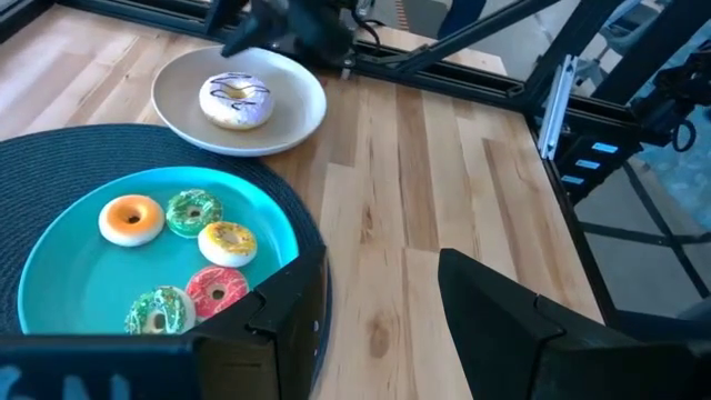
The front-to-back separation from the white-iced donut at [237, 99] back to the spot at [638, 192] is 1.831 meters.
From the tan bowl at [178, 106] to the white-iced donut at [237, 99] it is 0.069 meters.
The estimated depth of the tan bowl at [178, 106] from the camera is 0.415 meters.
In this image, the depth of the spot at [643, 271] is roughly 1.812 meters.
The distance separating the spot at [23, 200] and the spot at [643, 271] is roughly 2.330 meters.
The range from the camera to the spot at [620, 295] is 1.678 meters.
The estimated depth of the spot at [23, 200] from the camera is 0.320 meters.
